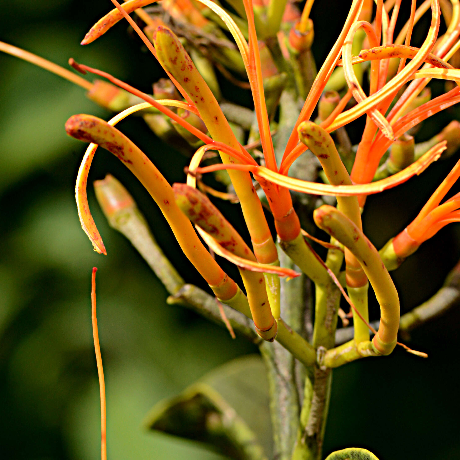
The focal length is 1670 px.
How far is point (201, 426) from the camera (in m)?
0.234
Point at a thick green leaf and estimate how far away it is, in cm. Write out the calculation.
Location: (226, 416)
Opposite edges: (179, 393), (271, 438)
Size in the image = √((271 − 179)² + (438 − 393)²) = 102 px
True size ≈ 1.4 cm
Depth = focal length × true size ÷ size in the image = 1670 × 1.4 ÷ 102 = 22.9 cm
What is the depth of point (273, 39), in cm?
21.9
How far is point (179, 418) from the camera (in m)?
0.233
